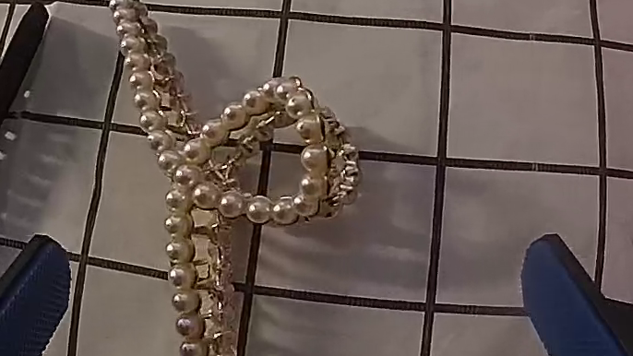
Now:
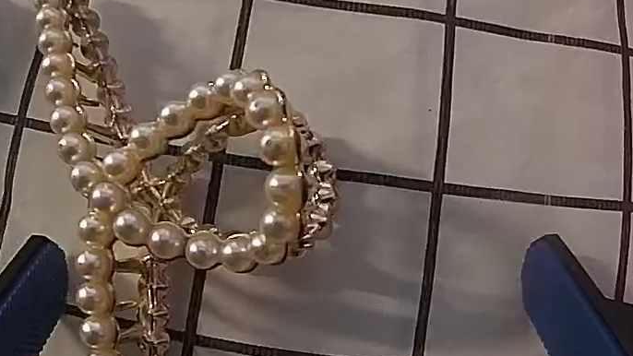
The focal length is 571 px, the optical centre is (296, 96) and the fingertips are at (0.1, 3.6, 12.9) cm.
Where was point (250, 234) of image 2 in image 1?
[293, 196]
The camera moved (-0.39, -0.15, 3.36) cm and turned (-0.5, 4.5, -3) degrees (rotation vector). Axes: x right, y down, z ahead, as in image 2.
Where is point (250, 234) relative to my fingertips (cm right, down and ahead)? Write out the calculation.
In image 1: (293, 196)
Lens distortion: small
Without the rotation = (293, 196) rotated by (0.5, -4.5, 3) degrees = (243, 190)
Parallax in y = 190 - 234 = -44 px
Pixels from centre = 190 - 96 = 94 px
Depth = (focal length · move down - pixels from centre · move ahead) / parallax = (571 · (-0.15) - 94 · 3.36) / (-44) = (-85.65 - 315.84) / (-44) = -401.49 / (-44) = 9.1 cm
Right of the camera = (x - centre x) · depth / focal length = (250 - 296) · 9.1 / 571 = -0.7 cm
Down from the camera = (y - centre y) · depth / focal length = (234 - 96) · 9.1 / 571 = 2.2 cm
Offset = (right, down, depth) - fingertips = (-0.7, 2.2, 9.1) - (0.1, 3.6, 12.9) = (-0.8, -1.4, -3.8) cm
Between the fingers? no
